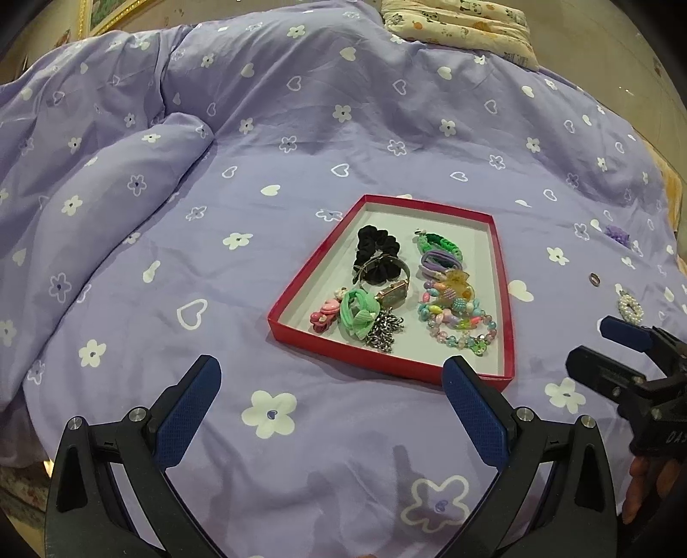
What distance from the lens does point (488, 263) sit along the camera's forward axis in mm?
300

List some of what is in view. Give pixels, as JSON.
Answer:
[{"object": "scrunchie", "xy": [378, 253]}]

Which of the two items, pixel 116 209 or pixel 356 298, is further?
pixel 116 209

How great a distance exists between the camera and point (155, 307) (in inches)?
10.31

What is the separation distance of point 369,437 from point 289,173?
48.2 cm

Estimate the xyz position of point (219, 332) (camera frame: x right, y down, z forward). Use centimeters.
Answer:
(-10.9, 4.9, 23.9)

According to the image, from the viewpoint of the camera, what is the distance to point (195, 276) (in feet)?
1.012

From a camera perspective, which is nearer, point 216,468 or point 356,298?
point 216,468

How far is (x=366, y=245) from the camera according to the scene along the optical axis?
32.2 cm

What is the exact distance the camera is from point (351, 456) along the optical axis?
15.2cm

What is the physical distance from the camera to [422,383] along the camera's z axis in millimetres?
189

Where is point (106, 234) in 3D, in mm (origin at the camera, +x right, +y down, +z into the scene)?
(-390, -83, 330)

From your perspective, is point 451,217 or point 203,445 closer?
point 203,445

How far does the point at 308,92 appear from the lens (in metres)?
0.479

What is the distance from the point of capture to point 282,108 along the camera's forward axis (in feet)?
1.667

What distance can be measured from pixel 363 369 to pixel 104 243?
455 mm

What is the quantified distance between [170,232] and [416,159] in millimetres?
498

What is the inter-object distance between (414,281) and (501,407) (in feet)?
0.747
